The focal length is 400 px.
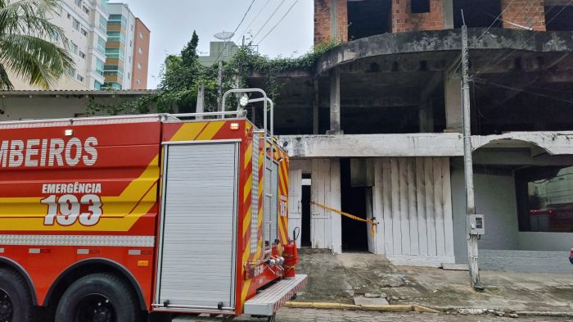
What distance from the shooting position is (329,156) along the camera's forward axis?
12336 millimetres

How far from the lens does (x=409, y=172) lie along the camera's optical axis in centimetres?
1288

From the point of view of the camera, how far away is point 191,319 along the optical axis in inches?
171

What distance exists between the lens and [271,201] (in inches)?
209

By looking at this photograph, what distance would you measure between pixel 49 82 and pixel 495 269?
13.9 m

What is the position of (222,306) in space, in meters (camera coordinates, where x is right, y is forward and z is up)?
(-0.70, 4.34, -1.59)

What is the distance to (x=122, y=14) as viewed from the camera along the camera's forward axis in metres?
62.7

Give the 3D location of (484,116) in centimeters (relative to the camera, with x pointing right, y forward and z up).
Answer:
(846, 1695, 189)

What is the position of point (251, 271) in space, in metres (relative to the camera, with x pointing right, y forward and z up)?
(-0.40, 4.56, -1.27)

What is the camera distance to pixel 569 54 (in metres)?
12.4

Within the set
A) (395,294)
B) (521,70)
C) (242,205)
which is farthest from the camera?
(521,70)

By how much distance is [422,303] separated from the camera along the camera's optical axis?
27.6 ft

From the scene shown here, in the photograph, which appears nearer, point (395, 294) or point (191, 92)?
point (395, 294)

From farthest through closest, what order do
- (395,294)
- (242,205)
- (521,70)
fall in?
(521,70) → (395,294) → (242,205)

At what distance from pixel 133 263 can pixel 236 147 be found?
182 centimetres

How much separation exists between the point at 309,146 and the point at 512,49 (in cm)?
678

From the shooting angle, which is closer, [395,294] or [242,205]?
[242,205]

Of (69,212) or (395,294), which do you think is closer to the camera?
(69,212)

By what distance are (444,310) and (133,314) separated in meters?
6.33

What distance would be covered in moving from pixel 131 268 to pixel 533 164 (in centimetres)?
1305

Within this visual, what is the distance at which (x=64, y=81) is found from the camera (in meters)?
22.4

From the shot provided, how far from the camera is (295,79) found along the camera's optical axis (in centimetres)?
1446

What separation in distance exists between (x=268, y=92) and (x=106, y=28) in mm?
57180
